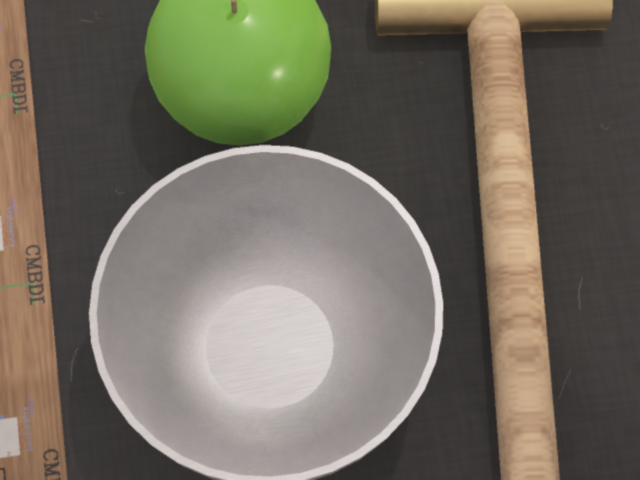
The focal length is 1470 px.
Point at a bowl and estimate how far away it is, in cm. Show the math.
Position in the image: (266, 314)
Edge pixels: (89, 312), (442, 312)
Span in pixels = 442 − 89 = 353 px
True span ≈ 14.4 cm
Distance = focal length × true span ÷ span in pixels = 1470 × 14.4 ÷ 353 = 60.0 cm
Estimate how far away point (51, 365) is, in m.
1.46
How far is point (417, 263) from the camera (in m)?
0.62
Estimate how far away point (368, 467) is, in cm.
64.1
